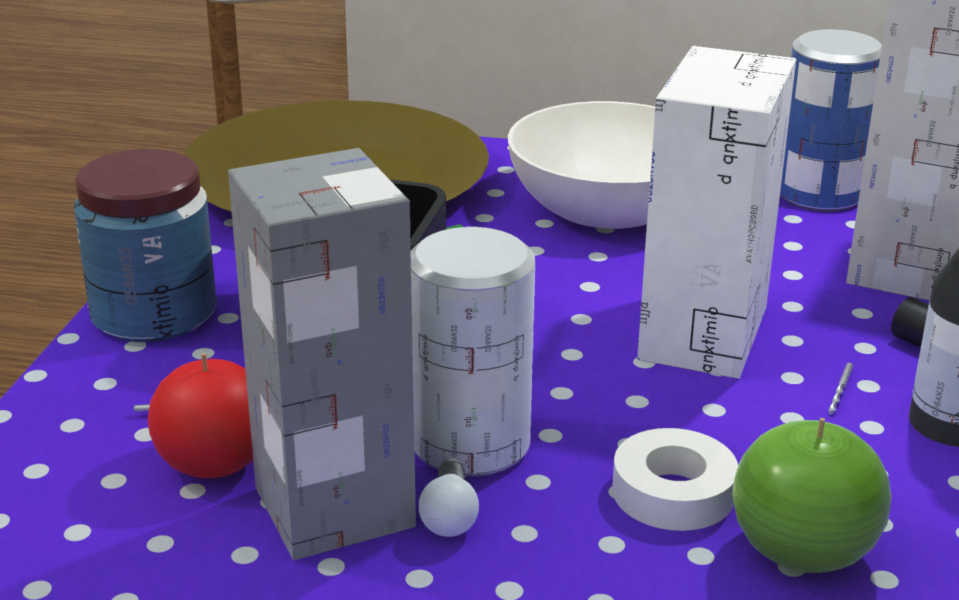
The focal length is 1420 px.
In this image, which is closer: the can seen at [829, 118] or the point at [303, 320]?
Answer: the point at [303, 320]
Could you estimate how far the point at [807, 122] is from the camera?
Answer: 103.0 centimetres
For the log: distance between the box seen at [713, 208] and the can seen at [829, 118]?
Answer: 25.5 centimetres
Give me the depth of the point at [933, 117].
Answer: 88.5 centimetres
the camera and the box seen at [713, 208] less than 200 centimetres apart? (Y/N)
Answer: Y
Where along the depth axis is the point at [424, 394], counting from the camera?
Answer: 74.9 centimetres
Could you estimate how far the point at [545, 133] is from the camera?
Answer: 108.7 centimetres
